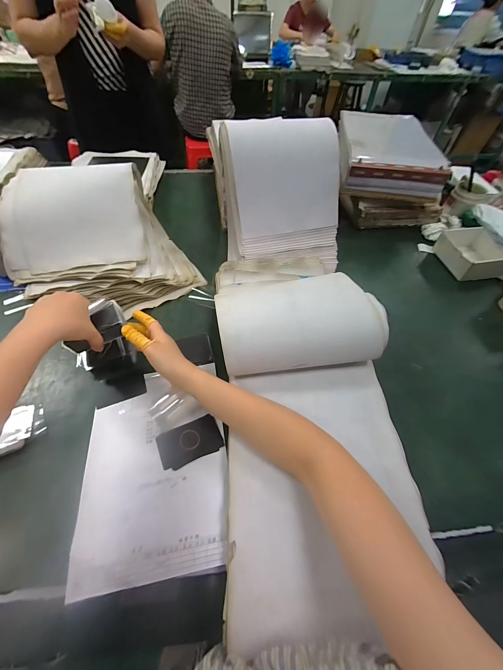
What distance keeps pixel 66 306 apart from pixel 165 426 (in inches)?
9.24

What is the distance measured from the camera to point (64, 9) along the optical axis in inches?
27.53

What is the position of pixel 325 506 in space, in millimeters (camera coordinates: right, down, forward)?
(81, 187, 289)

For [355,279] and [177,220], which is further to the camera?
[177,220]

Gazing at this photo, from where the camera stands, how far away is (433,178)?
683 millimetres

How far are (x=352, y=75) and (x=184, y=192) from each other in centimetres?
204.6

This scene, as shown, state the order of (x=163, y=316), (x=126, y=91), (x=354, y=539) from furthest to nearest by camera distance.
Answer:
(x=126, y=91)
(x=163, y=316)
(x=354, y=539)

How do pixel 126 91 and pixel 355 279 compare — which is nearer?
pixel 355 279

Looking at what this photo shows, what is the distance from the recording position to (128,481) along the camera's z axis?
1.279 feet

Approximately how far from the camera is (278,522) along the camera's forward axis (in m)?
0.332

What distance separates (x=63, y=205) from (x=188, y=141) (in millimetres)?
1816

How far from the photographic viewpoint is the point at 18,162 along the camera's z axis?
33.42 inches

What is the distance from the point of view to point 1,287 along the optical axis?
2.045ft

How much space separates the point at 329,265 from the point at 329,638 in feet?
2.043

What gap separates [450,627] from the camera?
0.605ft

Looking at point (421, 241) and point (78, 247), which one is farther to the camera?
point (421, 241)

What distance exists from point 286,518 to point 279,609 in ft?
0.275

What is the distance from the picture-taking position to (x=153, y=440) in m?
0.428

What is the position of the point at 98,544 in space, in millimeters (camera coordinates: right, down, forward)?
(-198, 270, 342)

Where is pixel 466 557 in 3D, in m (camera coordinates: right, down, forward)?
(0.294, 0.304, 0.361)

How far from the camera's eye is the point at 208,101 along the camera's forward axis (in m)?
1.767

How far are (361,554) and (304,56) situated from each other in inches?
111.90

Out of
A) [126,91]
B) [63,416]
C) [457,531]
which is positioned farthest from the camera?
[126,91]
